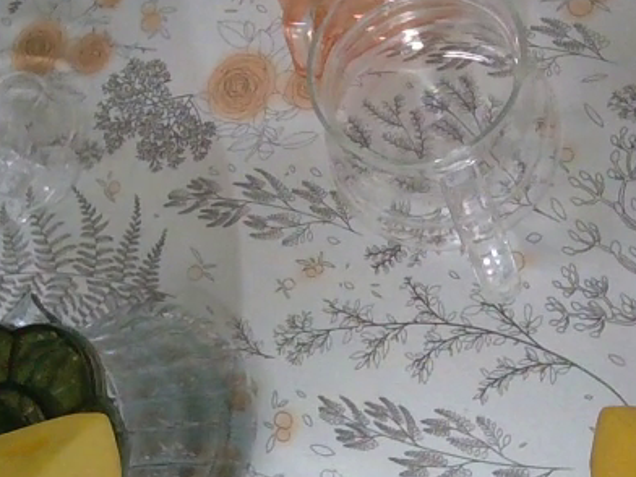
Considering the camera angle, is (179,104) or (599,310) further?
(179,104)

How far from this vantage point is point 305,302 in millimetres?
312

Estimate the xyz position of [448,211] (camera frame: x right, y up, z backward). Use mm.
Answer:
(62, 13, -299)

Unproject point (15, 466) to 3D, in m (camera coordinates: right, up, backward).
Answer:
(-0.035, -0.027, -0.077)

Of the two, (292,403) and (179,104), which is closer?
(292,403)

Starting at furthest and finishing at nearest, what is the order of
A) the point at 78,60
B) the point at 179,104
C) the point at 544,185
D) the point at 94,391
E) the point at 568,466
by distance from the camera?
the point at 78,60, the point at 179,104, the point at 544,185, the point at 568,466, the point at 94,391

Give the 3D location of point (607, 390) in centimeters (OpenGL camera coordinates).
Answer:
(12.2, -6.4, -26.4)

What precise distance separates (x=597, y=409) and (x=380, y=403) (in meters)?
0.09

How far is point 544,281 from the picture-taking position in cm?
27.9

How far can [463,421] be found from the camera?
0.28 meters

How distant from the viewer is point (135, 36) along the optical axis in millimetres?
376

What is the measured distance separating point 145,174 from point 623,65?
0.831 feet

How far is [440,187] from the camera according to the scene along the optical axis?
30.2 cm

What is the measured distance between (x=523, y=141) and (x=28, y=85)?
0.980 ft

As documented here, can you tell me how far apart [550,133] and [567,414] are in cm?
12.6

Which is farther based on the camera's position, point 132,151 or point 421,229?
point 132,151

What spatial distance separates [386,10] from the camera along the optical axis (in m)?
0.31

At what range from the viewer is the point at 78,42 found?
38.9 centimetres

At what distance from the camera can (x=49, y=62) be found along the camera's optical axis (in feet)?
1.29

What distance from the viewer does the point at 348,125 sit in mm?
323

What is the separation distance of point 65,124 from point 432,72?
218mm

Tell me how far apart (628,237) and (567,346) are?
55 millimetres

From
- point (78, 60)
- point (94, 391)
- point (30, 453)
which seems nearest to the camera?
point (30, 453)
